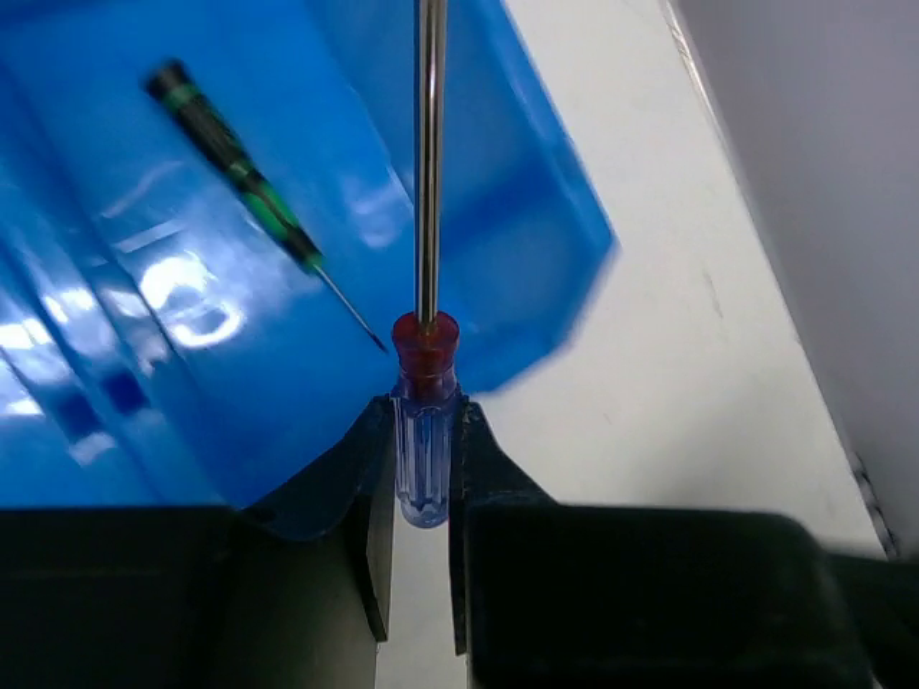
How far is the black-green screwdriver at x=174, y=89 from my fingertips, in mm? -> 175 mm
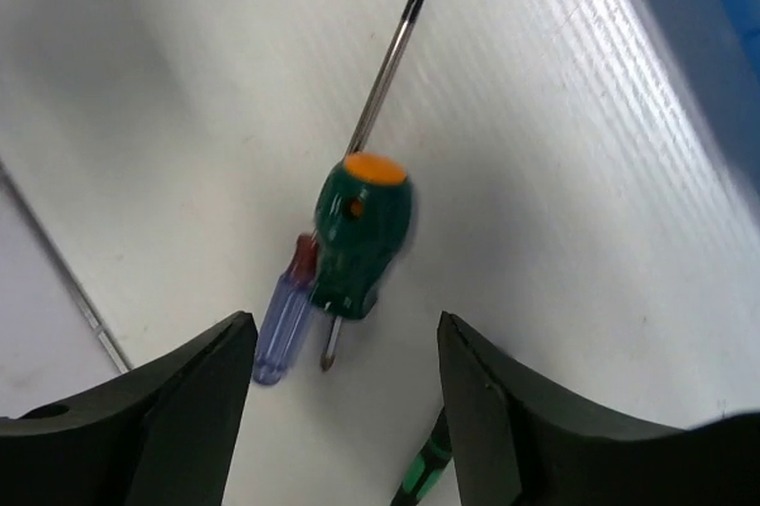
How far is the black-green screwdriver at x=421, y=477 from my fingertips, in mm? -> 99 mm
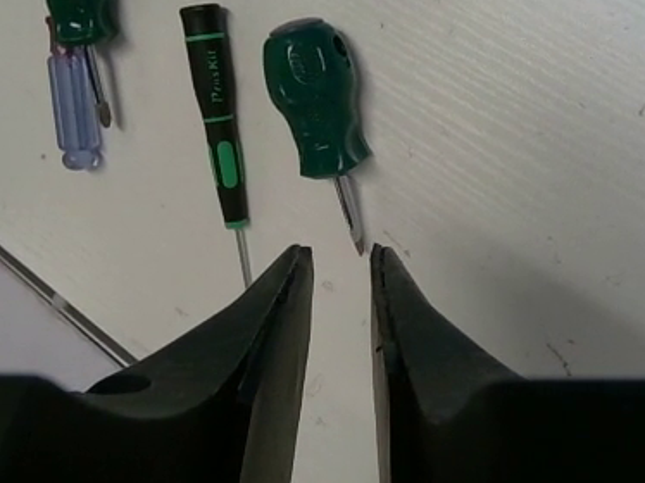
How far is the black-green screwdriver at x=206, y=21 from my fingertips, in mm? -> 167 mm
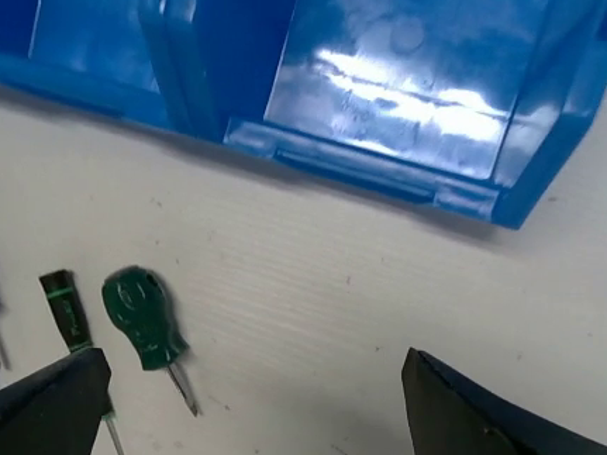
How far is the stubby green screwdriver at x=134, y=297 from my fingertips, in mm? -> 174 mm
